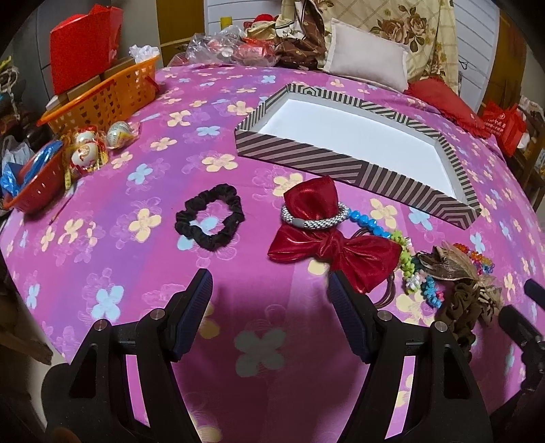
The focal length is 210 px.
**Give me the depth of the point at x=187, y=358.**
4.7in.

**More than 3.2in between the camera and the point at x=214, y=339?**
Yes.

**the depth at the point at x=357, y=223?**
7.6in.

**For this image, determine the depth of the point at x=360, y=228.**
7.5in.

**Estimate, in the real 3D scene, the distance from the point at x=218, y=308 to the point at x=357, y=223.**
5.8in.

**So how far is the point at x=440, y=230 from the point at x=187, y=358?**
11.3in.

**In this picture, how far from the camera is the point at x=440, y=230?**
7.5in.

